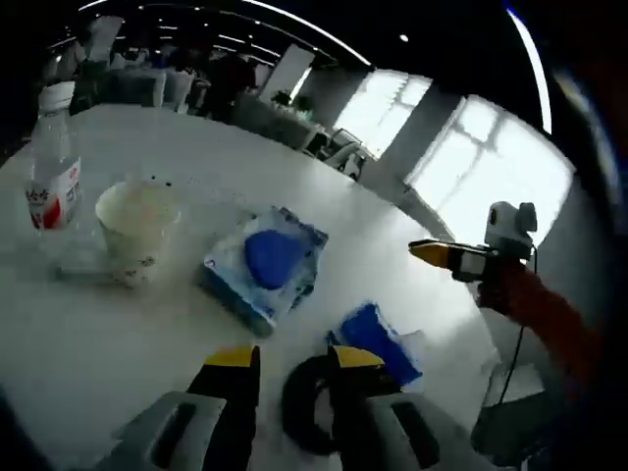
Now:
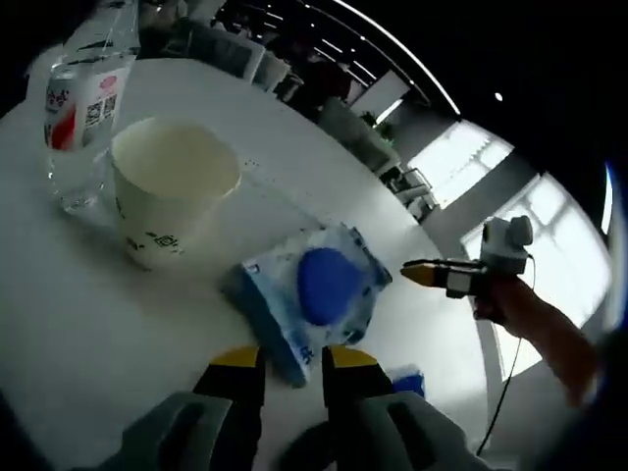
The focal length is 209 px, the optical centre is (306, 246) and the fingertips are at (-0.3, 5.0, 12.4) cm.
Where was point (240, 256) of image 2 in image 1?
[200, 256]
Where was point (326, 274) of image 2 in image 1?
[268, 250]
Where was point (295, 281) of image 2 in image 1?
[245, 262]
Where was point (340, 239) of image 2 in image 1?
[273, 220]
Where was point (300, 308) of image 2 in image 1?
[255, 281]
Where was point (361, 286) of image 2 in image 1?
[302, 250]
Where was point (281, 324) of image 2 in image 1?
[244, 296]
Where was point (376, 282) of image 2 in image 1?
[313, 243]
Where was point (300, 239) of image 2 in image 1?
[237, 233]
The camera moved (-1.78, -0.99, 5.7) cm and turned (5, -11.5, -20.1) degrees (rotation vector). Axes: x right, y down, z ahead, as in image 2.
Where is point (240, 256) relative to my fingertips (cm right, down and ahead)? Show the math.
Same point in image 1: (200, 256)
Lens distortion: small
Corrected for the turn = (200, 256) rotated by (-5, 11.5, 20.1) degrees = (247, 245)
Parallax in y = 245 - 256 = -11 px
Pixels from centre = 245 - 246 = -1 px
Depth = (focal length * move down - pixels from centre * move ahead) / parallax = (209 * (-0.99) - (-1) * 5.7) / (-11) = (-206.91 - (-5.7)) / (-11) = -201.21 / (-11) = 18.3 cm
Right of the camera = (x - centre x) * depth / focal length = (240 - 306) * 18.3 / 209 = -5.8 cm
Down from the camera = (y - centre y) * depth / focal length = (256 - 246) * 18.3 / 209 = 0.9 cm
From the fingertips = (right, down, depth) - fingertips = (-5.8, 0.9, 18.3) - (-0.3, 5.0, 12.4) = (-5.5, -4.1, 5.9) cm
Would closing now pinch that exact spot? no
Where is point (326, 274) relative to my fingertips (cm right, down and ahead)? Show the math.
Same point in image 1: (268, 250)
Lens distortion: small
Corrected for the turn = (268, 250) rotated by (-5, 11.5, 20.1) degrees = (307, 262)
Parallax in x = 307 - 326 = -19 px
Pixels from centre = 307 - 306 = 1 px
Depth = (focal length * move right - pixels from centre * move ahead) / parallax = (209 * (-1.78) - 1 * 5.7) / (-19) = (-372.02 - 5.7) / (-19) = -377.72 / (-19) = 19.9 cm
Right of the camera = (x - centre x) * depth / focal length = (326 - 306) * 19.9 / 209 = 1.9 cm
Down from the camera = (y - centre y) * depth / focal length = (274 - 246) * 19.9 / 209 = 2.7 cm
From the fingertips = (right, down, depth) - fingertips = (1.9, 2.7, 19.9) - (-0.3, 5.0, 12.4) = (2.2, -2.3, 7.5) cm
Would closing now pinch that exact spot? no
